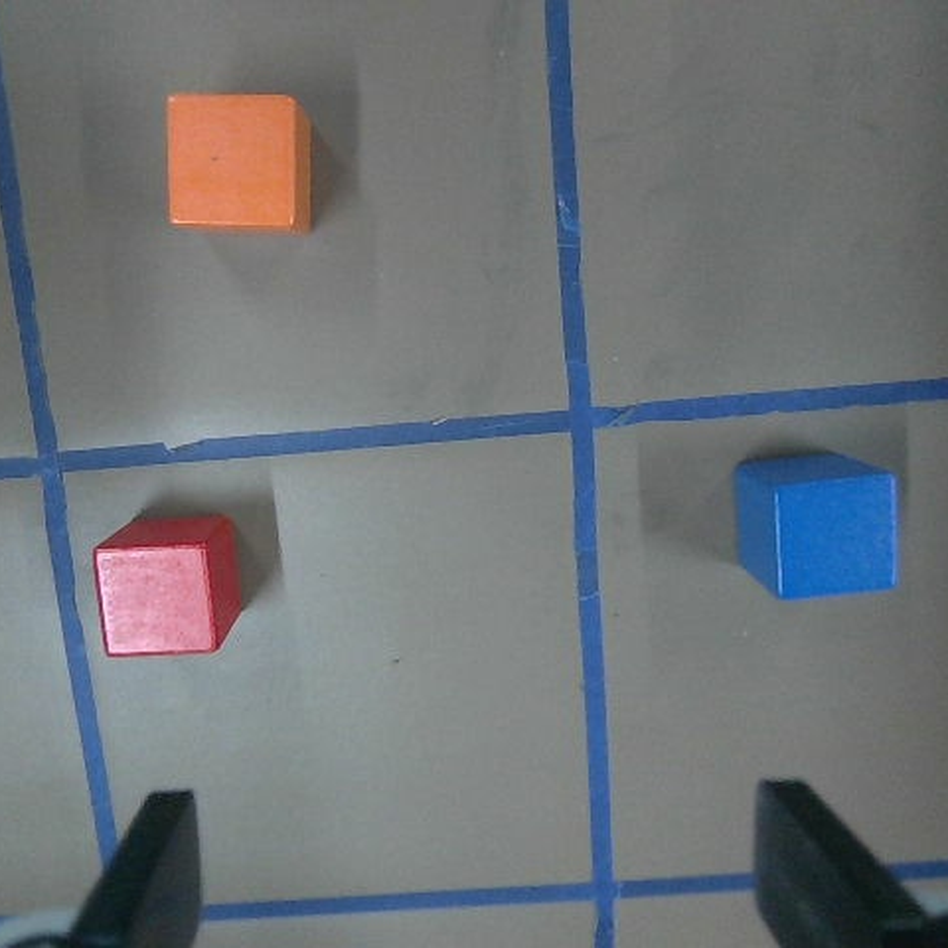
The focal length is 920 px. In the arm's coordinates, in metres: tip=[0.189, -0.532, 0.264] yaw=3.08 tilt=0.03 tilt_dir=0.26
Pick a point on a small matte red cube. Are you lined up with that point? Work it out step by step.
Small matte red cube: pixel (168, 577)
Spot straight below the gripper: (448, 528)
Gap right in the image ≈ -0.117 m
Gap up in the image ≈ -0.010 m
Image right, in the arm's axes = (cos(yaw), sin(yaw)) = (cos(3.08), sin(3.08)) = (-0.998, 0.062)
Image up, in the arm's axes = (-sin(yaw), cos(yaw)) = (-0.062, -0.998)
Move = gap right × image right + gap up × image up = -0.117 × (-0.998, 0.062) + (-0.010) × (-0.062, -0.998) = (0.117, 0.003) m
Goal = tip + move = (0.189, -0.532) + (0.117, 0.003) = (0.306, -0.529) m
Length of the move = √(0.117² + 0.003²) = 0.117 m
Lined up (within 0.02 m)? 0.117 ≥ 0.02, so no
